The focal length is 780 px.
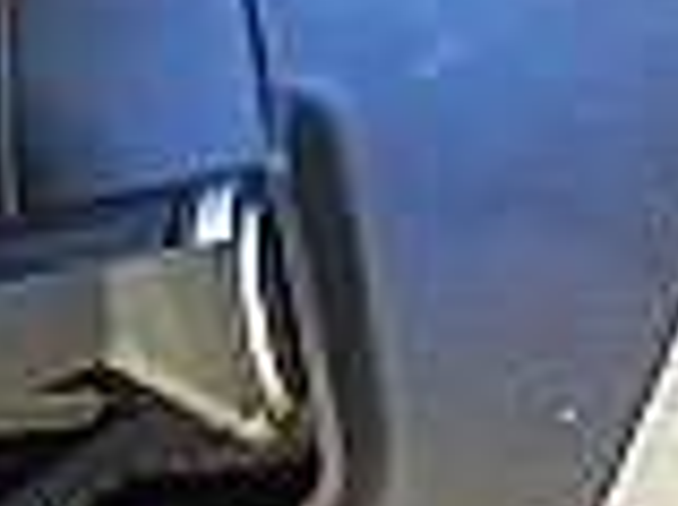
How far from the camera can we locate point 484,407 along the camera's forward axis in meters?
0.390

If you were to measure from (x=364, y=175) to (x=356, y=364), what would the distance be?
0.310 ft

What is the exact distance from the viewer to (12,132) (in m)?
0.465

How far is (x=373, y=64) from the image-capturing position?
0.406 meters

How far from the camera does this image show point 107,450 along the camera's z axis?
0.881 ft

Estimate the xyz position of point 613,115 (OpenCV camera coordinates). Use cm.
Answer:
(12.7, -6.6, 39.2)

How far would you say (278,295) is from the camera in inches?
13.91

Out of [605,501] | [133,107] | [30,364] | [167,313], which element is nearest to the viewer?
[30,364]

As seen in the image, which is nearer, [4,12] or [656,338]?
[656,338]

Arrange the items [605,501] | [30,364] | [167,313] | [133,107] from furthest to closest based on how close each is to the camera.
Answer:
[133,107] → [605,501] → [167,313] → [30,364]

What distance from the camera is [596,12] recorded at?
0.396 m

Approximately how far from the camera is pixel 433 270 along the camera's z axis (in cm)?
39.5

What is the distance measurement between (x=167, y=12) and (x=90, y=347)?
0.286 metres

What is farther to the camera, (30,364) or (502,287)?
(502,287)

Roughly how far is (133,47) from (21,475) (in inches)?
11.76

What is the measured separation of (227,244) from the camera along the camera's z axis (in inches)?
12.72

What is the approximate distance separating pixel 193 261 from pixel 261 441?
0.368 ft

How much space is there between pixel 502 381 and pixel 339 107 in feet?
0.511

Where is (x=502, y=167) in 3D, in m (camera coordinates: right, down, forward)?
(0.077, -0.042, 0.397)

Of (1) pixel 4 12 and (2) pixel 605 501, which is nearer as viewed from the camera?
(2) pixel 605 501

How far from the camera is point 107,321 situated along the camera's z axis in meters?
0.245

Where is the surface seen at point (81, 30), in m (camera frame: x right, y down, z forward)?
(-0.162, -0.142, 0.466)

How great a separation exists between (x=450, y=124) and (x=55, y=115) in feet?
0.795
